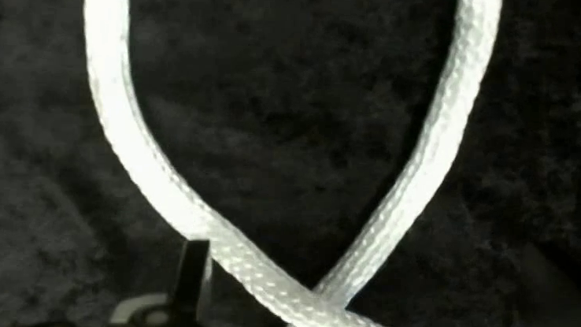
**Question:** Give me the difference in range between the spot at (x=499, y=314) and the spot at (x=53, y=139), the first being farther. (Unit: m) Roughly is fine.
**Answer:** 0.04

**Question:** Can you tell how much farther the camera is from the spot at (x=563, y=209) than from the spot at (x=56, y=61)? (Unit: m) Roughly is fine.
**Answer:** 0.03

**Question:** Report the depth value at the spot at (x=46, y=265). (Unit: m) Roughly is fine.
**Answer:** 0.21

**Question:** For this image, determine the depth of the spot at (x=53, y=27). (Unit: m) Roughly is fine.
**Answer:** 0.19

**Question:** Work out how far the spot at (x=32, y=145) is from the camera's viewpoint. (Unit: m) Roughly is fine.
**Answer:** 0.20

